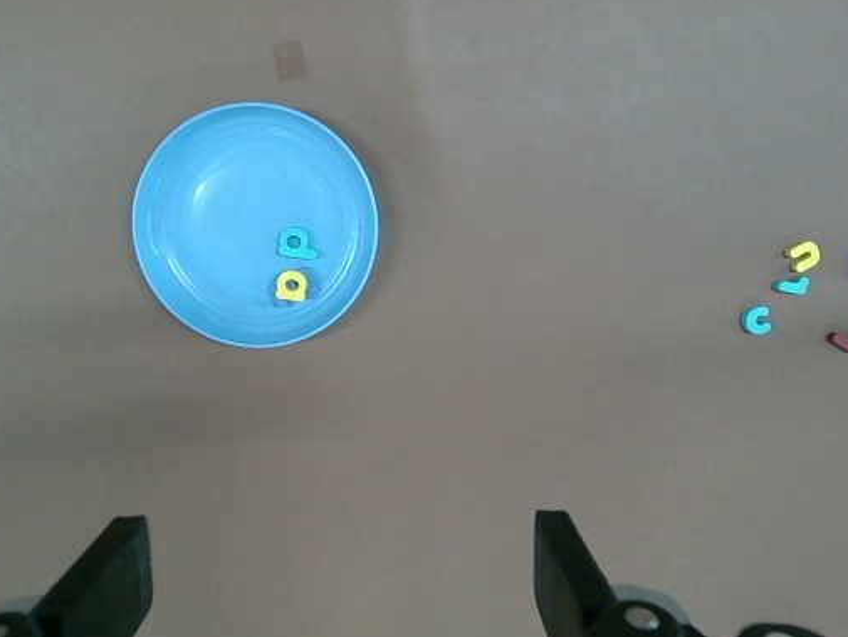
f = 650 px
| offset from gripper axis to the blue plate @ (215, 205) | 131 mm left and 90 mm up |
